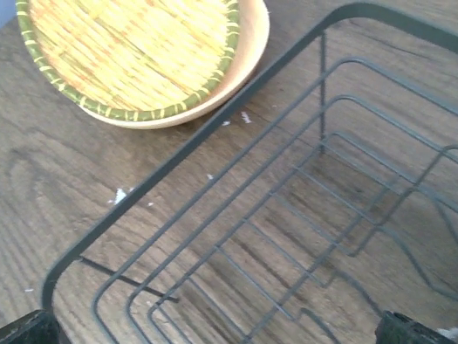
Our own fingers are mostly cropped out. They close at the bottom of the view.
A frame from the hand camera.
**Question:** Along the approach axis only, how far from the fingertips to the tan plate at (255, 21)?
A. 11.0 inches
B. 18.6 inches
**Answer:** A. 11.0 inches

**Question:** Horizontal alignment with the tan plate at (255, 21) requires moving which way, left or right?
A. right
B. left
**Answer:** A. right

